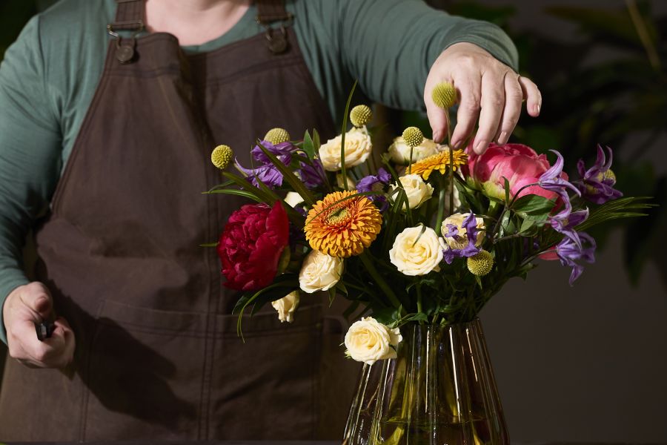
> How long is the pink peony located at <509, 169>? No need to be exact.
approximately 0.1 metres
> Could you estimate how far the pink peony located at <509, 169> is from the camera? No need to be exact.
approximately 1.3 metres
